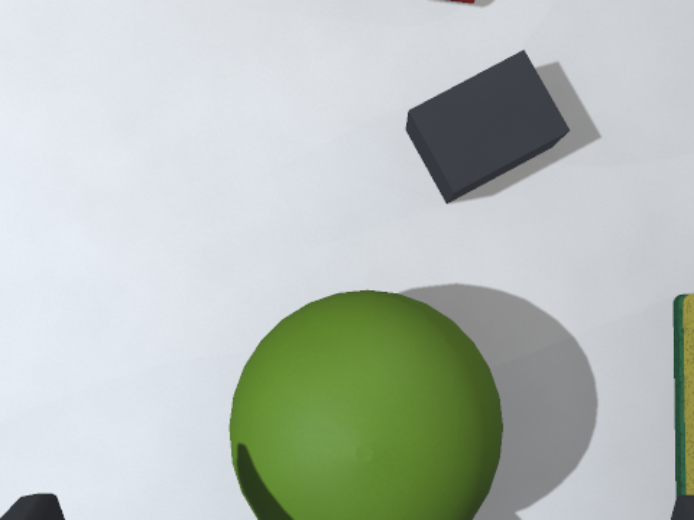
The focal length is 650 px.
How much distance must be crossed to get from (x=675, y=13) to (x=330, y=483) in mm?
189

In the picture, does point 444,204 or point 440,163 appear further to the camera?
point 444,204

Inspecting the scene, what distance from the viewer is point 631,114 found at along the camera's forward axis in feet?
0.693

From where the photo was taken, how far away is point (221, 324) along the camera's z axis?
21.2cm

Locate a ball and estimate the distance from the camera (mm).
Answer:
[366,415], 139 mm

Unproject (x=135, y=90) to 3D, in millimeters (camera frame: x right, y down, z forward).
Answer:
(-69, -56, 220)

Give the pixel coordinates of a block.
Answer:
[485,126]

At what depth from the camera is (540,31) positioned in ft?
0.705

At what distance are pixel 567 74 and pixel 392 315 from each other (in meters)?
0.114

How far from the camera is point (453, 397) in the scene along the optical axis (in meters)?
0.145

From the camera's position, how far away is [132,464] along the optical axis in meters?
0.210

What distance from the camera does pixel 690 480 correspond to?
0.626 ft

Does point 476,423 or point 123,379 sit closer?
point 476,423

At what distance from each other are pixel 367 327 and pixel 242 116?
100mm

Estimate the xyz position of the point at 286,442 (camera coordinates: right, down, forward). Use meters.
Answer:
(-0.013, 0.040, 0.142)

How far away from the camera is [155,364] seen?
0.697ft

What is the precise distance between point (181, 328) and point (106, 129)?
70 mm

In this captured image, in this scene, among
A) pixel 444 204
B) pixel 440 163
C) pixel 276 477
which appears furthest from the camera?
pixel 444 204

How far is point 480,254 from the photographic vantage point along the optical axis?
0.210 metres
